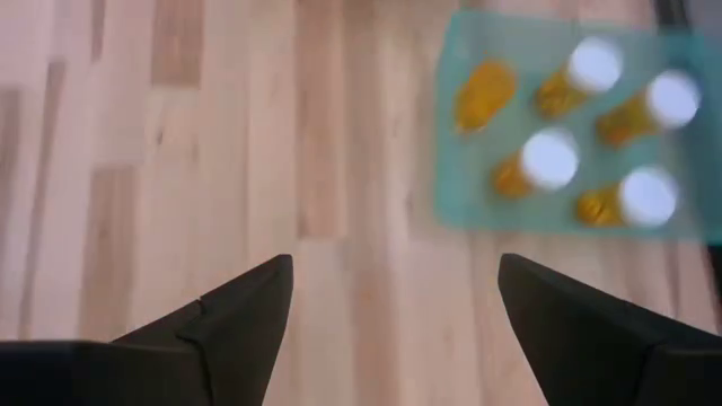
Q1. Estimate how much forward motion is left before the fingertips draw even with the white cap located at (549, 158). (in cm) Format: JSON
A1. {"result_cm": 19.6}

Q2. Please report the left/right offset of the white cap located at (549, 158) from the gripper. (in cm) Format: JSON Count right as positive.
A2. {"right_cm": 14.2}

